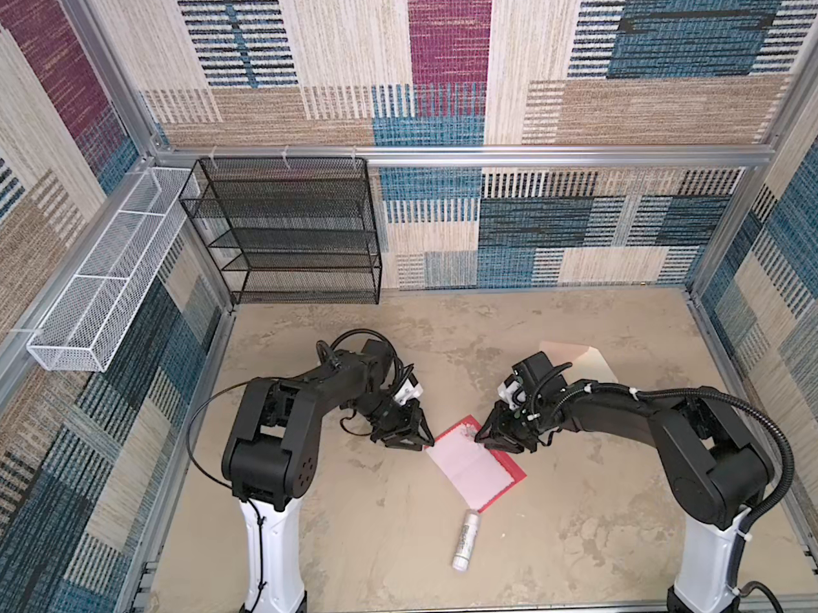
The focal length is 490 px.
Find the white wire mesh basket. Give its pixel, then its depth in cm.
(81, 329), 71.3 cm
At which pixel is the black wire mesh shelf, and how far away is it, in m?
(280, 230), 1.117 m
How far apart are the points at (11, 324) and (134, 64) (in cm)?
48.7
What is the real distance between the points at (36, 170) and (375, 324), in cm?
66.2
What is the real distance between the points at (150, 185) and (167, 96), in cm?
16.1
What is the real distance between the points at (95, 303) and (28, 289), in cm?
8.3
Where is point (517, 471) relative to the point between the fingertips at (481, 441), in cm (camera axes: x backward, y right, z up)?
1.8, 6.8, -5.3
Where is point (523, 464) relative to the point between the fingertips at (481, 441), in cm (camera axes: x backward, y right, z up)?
2.5, 7.7, -3.9
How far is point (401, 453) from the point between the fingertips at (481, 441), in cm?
15.6
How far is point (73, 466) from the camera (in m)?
0.75
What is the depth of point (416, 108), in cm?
90.3
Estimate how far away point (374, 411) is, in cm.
85.2
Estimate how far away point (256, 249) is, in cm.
115.5
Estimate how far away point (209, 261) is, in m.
1.15
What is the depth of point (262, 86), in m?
0.86
